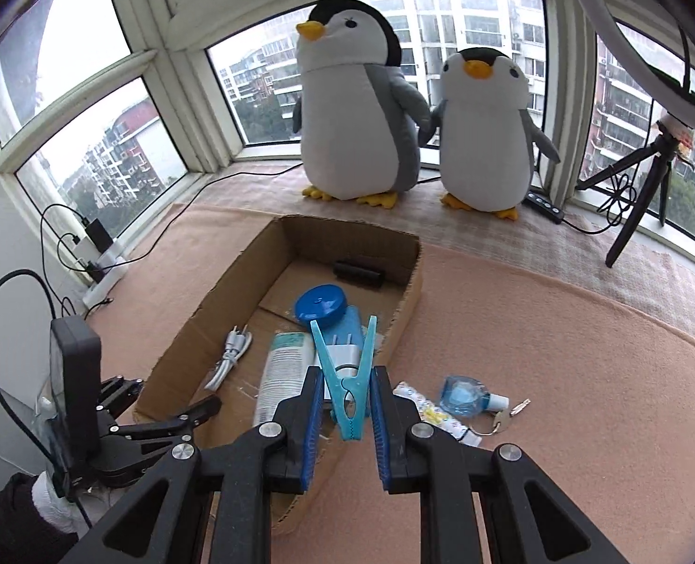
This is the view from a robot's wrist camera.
[INFO] viewer distance to the point at (333,148): 36 cm
[INFO] estimated depth of the point at (569,300): 24 cm
[INFO] the box at (195,322) vs the point at (122,372) farther: The point at (122,372)
